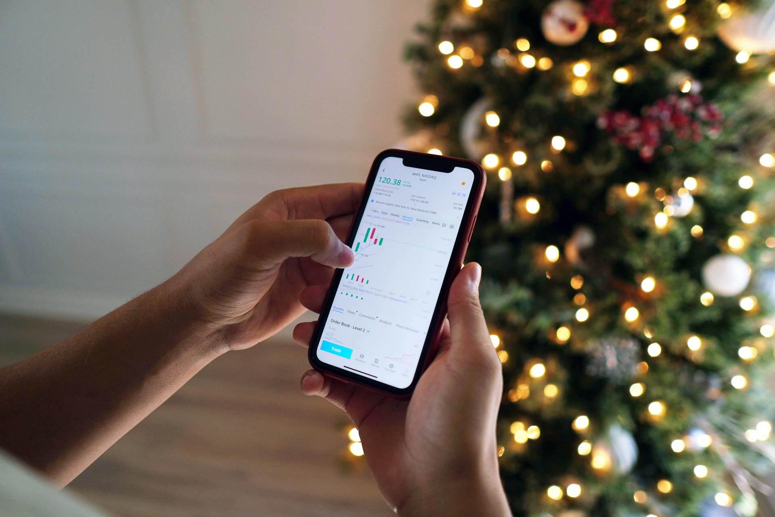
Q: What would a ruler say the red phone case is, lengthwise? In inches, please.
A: 5.7
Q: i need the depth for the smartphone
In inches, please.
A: 12.4
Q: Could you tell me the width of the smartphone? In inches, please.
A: 2.6
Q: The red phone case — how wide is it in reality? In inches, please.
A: 2.6
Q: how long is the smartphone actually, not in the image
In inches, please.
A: 5.7
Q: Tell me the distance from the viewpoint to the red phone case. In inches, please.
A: 11.8
